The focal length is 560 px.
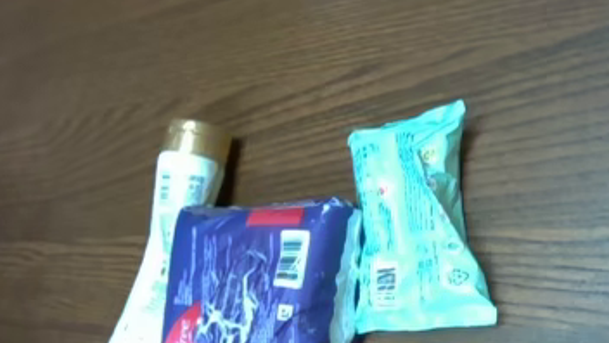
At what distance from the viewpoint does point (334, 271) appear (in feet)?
1.053

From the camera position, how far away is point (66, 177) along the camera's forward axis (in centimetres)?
55.7

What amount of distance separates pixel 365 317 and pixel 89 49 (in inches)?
16.35

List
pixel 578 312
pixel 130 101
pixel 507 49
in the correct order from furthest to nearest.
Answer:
pixel 130 101
pixel 507 49
pixel 578 312

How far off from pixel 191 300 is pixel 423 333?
0.474 feet

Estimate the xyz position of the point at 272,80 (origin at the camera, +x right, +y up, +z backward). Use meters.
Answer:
(-0.023, 0.069, -0.446)

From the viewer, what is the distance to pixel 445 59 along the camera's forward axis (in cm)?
36.6

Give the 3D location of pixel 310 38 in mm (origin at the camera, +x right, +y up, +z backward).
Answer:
(6, 99, -436)

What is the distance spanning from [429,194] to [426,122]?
45mm

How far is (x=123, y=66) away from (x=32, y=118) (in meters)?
0.134

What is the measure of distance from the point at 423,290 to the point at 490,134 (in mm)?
105

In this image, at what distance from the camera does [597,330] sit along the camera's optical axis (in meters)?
0.271

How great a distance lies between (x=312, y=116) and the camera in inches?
16.34

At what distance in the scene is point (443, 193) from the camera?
313 mm

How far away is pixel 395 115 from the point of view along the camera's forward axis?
377 mm

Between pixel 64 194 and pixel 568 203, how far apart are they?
0.447 metres

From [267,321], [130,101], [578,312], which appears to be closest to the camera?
[578,312]

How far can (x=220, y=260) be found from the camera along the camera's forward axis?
0.347 metres

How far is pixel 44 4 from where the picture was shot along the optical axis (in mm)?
661

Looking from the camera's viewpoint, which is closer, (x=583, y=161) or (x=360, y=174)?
(x=583, y=161)

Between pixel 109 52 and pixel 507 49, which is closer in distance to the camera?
pixel 507 49

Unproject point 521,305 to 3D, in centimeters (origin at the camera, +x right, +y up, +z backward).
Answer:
(12.2, -7.5, -29.7)

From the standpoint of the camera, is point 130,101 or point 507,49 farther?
point 130,101
